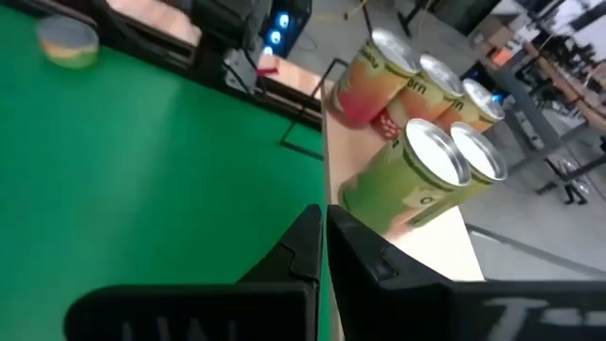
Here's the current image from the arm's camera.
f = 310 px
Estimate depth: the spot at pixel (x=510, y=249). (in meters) Around 2.27 m
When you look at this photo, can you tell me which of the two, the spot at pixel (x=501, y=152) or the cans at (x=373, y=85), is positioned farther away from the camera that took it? The spot at pixel (x=501, y=152)
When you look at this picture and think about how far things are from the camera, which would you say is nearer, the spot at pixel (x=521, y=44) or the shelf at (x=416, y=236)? The shelf at (x=416, y=236)
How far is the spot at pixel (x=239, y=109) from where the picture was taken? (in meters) Around 0.53 m
